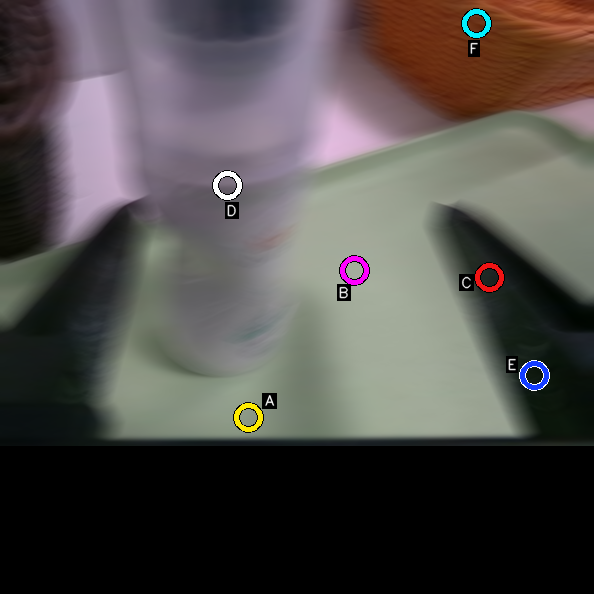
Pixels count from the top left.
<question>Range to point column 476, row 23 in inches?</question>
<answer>8.9 inches</answer>
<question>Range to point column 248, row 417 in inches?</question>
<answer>6.0 inches</answer>
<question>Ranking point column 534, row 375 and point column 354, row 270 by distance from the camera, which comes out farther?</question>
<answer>Point column 354, row 270</answer>
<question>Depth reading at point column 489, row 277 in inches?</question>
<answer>3.9 inches</answer>
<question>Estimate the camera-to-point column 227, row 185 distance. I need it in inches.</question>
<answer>2.9 inches</answer>
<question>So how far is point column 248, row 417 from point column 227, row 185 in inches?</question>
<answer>4.5 inches</answer>
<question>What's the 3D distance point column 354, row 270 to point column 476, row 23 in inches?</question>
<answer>6.0 inches</answer>
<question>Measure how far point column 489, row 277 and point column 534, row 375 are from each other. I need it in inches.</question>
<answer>0.9 inches</answer>
